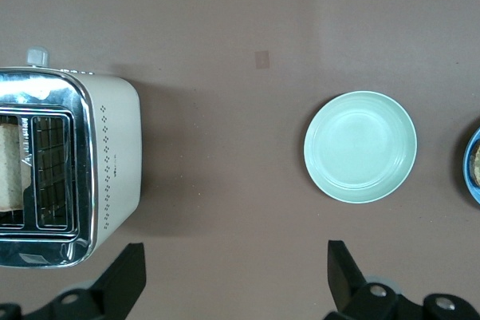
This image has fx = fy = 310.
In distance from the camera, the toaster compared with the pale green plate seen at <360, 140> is closer.
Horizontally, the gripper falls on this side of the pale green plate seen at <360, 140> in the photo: left
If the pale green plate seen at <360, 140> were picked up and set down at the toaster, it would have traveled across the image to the left.
